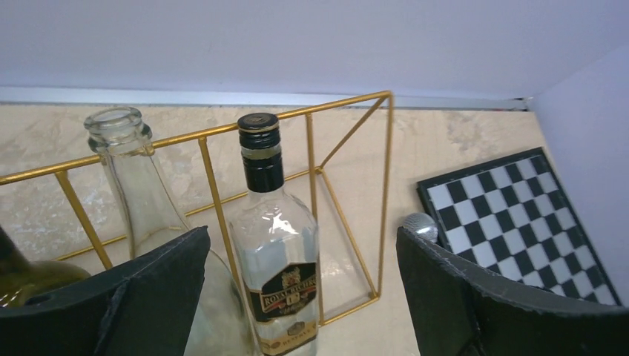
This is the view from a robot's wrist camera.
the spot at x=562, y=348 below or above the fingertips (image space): Below.
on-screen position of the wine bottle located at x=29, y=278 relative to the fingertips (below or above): Below.
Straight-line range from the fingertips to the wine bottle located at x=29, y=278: 17.2 centimetres.
